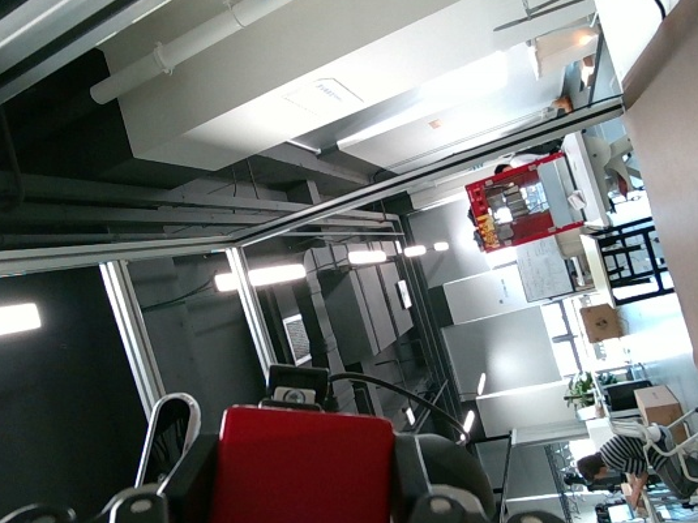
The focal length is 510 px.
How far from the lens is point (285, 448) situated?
0.492 feet

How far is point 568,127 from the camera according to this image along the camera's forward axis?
1316 mm

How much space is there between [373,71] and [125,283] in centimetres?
241.1

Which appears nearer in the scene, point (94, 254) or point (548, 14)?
point (94, 254)

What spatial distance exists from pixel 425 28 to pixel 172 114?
1.670 m

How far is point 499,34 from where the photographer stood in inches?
119.09

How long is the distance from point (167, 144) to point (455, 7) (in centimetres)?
199.5

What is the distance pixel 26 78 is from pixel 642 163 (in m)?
1.292

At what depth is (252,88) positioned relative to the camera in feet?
10.073

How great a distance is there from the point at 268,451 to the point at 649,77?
3.667ft

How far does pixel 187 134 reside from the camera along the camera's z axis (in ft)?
10.962

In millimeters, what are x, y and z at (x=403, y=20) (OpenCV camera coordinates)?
(289, -1279, 2710)

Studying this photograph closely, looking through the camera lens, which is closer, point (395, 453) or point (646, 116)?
point (395, 453)

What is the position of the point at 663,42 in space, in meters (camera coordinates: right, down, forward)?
(0.534, -0.372, 0.870)

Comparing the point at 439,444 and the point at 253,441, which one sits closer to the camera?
the point at 253,441

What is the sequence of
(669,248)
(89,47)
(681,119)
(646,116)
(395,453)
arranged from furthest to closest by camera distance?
(669,248), (646,116), (681,119), (89,47), (395,453)

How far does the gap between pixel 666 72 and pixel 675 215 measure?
0.326 m

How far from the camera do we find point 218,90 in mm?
3155

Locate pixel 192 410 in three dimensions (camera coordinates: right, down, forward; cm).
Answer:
(-10.1, 9.6, 32.1)

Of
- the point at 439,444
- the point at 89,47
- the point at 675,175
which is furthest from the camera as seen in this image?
the point at 675,175

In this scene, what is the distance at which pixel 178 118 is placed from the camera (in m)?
3.273

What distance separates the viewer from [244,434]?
15.0cm

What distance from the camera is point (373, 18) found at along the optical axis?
9.084ft
